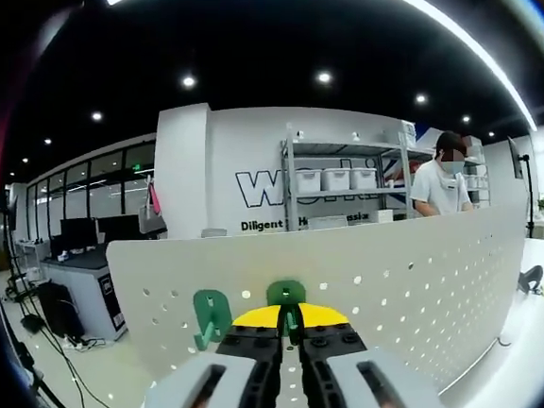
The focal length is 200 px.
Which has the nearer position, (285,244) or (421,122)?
(285,244)

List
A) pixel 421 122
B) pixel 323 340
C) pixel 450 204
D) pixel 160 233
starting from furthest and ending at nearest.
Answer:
pixel 421 122
pixel 160 233
pixel 450 204
pixel 323 340

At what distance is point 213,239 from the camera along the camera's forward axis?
11.8 centimetres

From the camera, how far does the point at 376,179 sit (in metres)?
2.635

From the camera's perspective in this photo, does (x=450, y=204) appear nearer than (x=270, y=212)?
Yes

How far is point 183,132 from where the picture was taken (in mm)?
2240

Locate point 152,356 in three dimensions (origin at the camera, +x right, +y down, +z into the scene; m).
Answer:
(-0.110, 0.132, 0.113)

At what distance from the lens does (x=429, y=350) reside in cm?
12.8

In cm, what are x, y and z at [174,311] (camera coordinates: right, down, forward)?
(-7.2, 7.5, 11.6)

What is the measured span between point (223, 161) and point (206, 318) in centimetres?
256.9

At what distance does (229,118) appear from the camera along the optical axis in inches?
101.16

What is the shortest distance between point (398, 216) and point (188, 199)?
2904 mm

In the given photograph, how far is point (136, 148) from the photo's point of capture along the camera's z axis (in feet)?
9.474

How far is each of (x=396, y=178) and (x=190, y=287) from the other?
3141 mm

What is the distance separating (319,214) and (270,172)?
84.6cm

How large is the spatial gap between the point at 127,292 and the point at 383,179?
10.150 feet

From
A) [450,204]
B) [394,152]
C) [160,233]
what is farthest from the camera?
[394,152]

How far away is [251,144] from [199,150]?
695mm

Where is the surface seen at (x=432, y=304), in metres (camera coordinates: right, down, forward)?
(0.154, 0.097, 0.128)

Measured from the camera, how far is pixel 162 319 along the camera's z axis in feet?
0.377

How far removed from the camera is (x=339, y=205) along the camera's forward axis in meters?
2.581

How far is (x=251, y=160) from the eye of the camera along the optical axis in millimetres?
2552

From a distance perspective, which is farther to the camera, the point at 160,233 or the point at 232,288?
the point at 160,233
